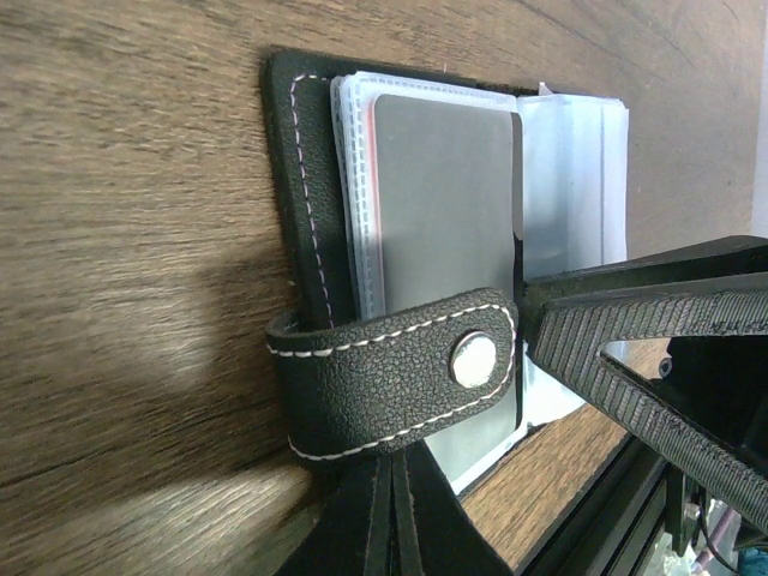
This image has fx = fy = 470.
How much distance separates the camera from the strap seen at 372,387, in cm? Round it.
7 cm.
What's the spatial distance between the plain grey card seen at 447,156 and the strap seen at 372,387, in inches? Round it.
2 in.
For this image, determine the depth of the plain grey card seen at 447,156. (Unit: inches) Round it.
4 in.
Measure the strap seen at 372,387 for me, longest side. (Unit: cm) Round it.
4 cm.
